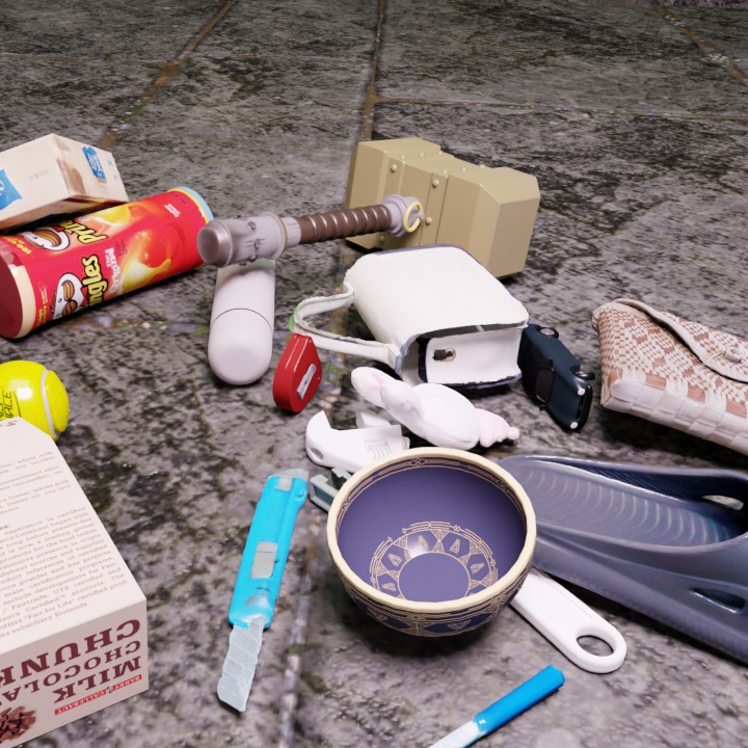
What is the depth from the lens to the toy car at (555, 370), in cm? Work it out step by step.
Opposite edges: (521, 336), (588, 417)
Actual span across the line of sight ≈ 8.1 cm
Span in pixels = sqrt((588 - 521)^2 + (417 - 336)^2) = 105 px
Focal length ≈ 950 px
Distance from the camera = focal length * actual span / span in pixels = 950 * 8.1 / 105 = 73.3 cm
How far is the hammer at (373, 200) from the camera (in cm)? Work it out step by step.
Opposite edges: (202, 228), (531, 241)
Actual span across the line of sight ≈ 30.0 cm
Span in pixels = sqrt((531 - 202)^2 + (241 - 228)^2) = 329 px
Distance from the camera = focal length * actual span / span in pixels = 950 * 30.0 / 329 = 86.6 cm
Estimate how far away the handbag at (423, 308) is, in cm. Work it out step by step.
Opposite edges: (296, 306), (527, 323)
Actual span across the line of sight ≈ 18.7 cm
Span in pixels = sqrt((527 - 296)^2 + (323 - 306)^2) = 232 px
Distance from the camera = focal length * actual span / span in pixels = 950 * 18.7 / 232 = 76.6 cm
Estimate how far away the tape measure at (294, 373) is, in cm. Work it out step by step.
Opposite edges: (310, 337), (281, 409)
Actual span across the line of sight ≈ 5.9 cm
Span in pixels = sqrt((310 - 281)^2 + (409 - 337)^2) = 78 px
Distance from the camera = focal length * actual span / span in pixels = 950 * 5.9 / 78 = 71.9 cm
